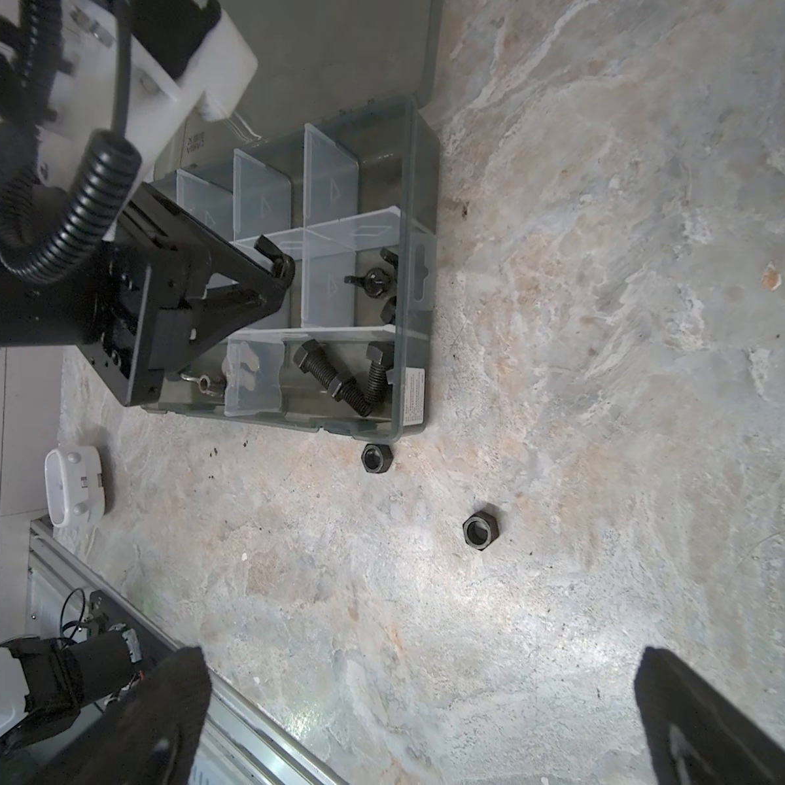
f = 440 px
Side of the screws at (x=337, y=377) the gripper is on (as seen in the image): right
The smoky-grey case at (x=418, y=203) is the target; the vertical direction the screws at (x=337, y=377) needs to travel in the image is up.
